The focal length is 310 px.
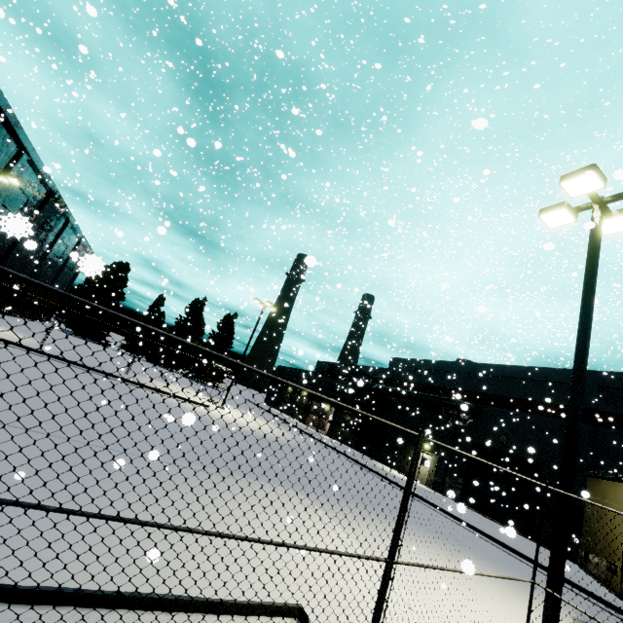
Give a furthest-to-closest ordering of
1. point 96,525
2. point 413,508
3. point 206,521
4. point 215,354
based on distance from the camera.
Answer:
point 413,508, point 206,521, point 96,525, point 215,354

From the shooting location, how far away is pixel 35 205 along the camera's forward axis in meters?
36.9

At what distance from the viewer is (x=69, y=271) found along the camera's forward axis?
195 feet

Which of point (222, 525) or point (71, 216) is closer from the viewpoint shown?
point (222, 525)

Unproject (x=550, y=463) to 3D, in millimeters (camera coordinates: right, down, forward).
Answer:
(15296, 9751, 19938)

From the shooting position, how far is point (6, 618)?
3.02 metres

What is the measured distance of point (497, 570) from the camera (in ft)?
35.9

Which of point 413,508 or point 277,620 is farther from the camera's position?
point 413,508

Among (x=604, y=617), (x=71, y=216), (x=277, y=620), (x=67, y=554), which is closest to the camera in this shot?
(x=67, y=554)

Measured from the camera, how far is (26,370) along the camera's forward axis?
14117mm

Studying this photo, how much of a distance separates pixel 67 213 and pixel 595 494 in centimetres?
5801

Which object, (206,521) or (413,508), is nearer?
(206,521)

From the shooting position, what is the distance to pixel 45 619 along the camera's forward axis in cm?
316

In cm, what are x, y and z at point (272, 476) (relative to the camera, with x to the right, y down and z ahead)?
(-152, 636, 1202)

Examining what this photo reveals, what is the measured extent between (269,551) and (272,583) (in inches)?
38.3

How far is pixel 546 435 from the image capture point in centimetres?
2077

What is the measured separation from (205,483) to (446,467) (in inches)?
926

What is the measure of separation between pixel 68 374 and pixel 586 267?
73.0 feet

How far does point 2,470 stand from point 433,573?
10128 millimetres

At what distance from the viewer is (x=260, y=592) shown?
4.56 m

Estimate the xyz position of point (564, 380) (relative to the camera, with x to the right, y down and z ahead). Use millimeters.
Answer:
(17093, 4644, 21078)

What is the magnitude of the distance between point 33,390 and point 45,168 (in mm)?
8022

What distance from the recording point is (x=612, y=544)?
820 cm
